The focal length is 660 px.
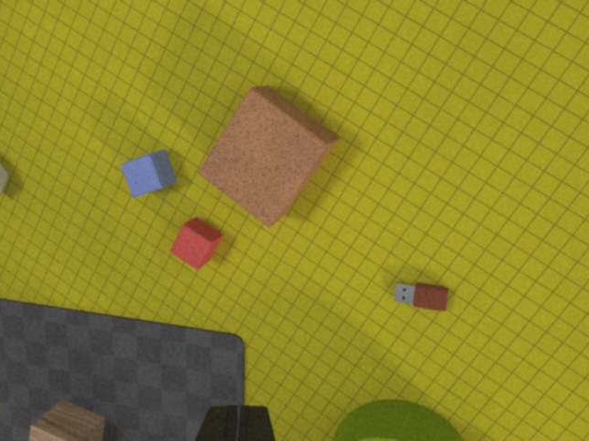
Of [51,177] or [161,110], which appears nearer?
[161,110]

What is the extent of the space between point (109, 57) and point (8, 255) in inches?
6.94

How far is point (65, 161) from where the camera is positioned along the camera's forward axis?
465mm

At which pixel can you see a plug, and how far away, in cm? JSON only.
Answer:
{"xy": [421, 295], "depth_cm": 40.9}

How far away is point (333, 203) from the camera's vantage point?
419 millimetres

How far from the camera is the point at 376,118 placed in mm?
399

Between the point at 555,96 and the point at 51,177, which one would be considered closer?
the point at 555,96

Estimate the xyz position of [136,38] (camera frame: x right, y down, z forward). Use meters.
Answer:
(-0.103, -0.119, 0.429)

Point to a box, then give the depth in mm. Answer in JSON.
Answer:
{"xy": [267, 154], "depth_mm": 388}

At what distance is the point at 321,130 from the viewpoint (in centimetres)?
39.8

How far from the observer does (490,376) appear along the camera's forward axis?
417mm

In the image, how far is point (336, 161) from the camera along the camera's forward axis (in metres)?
0.412

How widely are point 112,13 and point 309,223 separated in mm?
188

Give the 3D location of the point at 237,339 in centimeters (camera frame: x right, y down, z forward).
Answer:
(-3.9, 8.2, 45.7)

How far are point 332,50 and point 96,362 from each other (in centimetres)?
28.8

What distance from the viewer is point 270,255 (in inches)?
17.28

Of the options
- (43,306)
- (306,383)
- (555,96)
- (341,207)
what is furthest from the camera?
(43,306)

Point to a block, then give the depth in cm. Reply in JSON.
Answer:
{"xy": [196, 243], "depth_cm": 42.6}

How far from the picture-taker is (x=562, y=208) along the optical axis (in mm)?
383

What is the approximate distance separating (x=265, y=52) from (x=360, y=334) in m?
0.189
